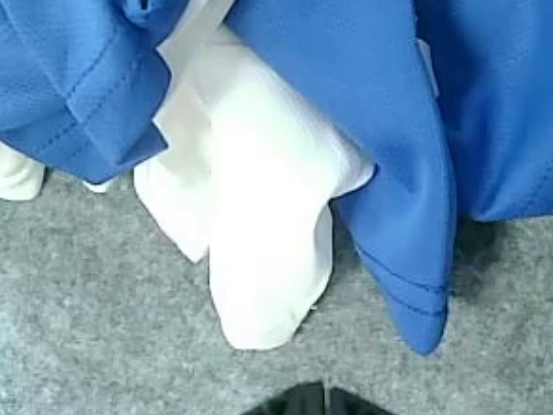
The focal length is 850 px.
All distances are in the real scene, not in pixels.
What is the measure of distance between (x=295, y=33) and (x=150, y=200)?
0.072 m

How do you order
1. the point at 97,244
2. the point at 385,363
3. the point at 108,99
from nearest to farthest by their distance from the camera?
the point at 108,99, the point at 385,363, the point at 97,244

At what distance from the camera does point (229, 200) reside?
230mm

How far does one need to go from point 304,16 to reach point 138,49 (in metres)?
0.042

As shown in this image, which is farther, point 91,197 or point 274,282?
point 91,197

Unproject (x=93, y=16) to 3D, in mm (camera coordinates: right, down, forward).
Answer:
(-37, -39, 186)

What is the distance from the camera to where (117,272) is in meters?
0.287

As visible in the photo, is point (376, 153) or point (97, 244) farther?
point (97, 244)

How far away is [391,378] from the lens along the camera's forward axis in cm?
24.8

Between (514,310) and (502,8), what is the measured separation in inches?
3.27

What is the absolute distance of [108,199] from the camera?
0.289m

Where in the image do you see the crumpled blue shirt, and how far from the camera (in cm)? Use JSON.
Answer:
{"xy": [510, 53], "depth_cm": 20.8}

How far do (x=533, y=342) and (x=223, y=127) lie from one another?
104 millimetres

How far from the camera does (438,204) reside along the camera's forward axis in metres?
0.200

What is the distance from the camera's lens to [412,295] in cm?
21.0

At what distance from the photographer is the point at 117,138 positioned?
0.198 m

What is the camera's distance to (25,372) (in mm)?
300

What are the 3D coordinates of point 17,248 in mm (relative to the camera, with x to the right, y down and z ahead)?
(-87, 14, 302)
